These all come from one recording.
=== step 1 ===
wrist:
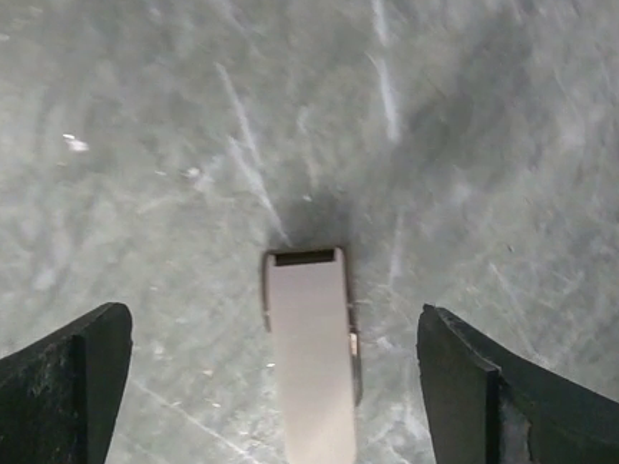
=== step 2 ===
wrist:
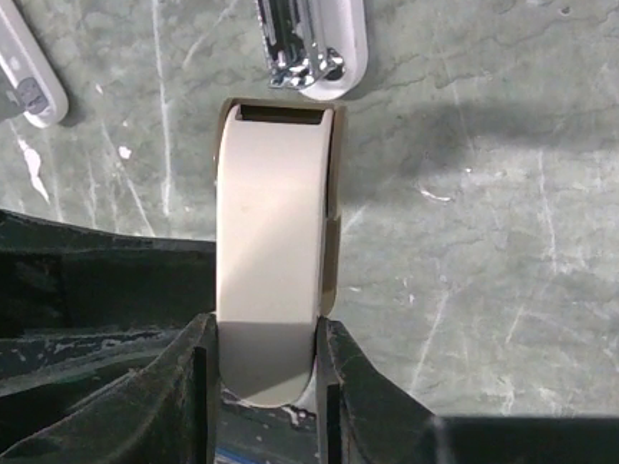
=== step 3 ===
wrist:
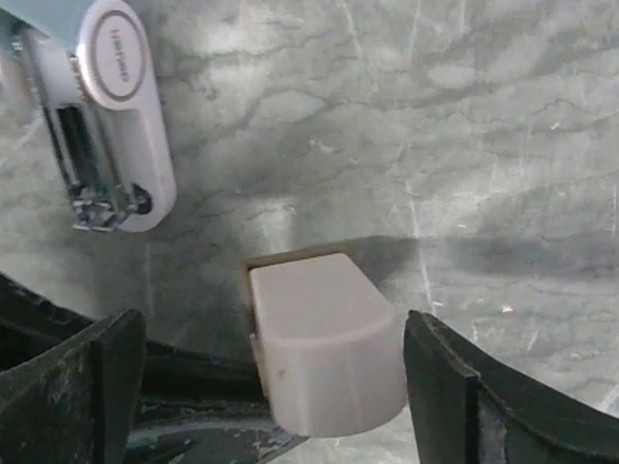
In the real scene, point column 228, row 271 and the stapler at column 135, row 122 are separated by 0.054 meters, point to point.
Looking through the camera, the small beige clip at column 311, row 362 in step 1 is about 0.178 meters away.
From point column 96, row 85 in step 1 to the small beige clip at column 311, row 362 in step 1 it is 0.105 meters.
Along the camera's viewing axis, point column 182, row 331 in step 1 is 0.213 meters out.
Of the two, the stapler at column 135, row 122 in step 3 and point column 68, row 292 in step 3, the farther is point column 68, row 292 in step 3.
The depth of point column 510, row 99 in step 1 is 0.187 meters.
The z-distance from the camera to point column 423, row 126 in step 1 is 0.190 meters.
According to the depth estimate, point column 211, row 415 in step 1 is 0.223 meters from the camera.
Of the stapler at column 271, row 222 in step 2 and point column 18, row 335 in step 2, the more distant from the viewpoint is point column 18, row 335 in step 2.
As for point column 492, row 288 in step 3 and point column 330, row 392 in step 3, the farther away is point column 492, row 288 in step 3.
